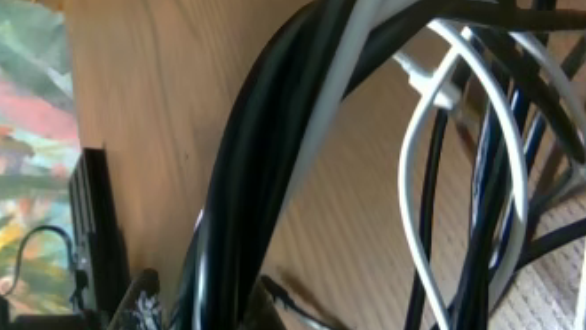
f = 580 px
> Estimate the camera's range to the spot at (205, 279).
3.1 inches
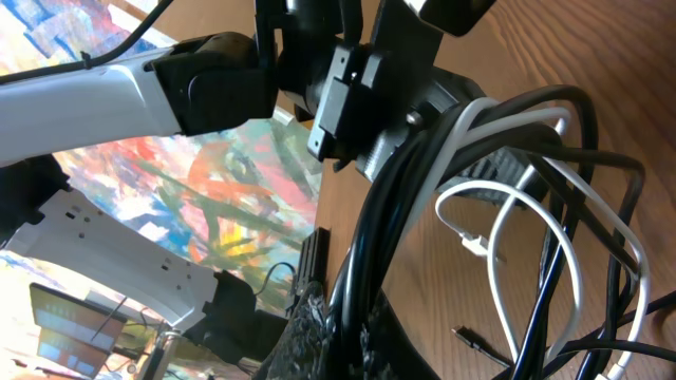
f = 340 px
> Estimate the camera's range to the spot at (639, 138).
9.5 inches
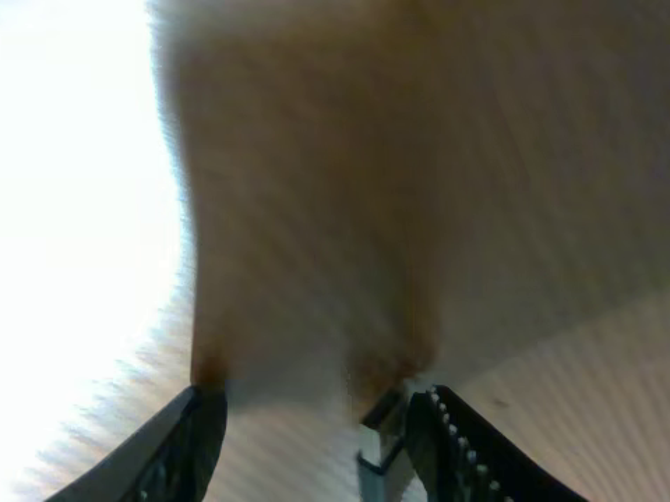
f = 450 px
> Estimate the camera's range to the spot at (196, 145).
2.6 inches
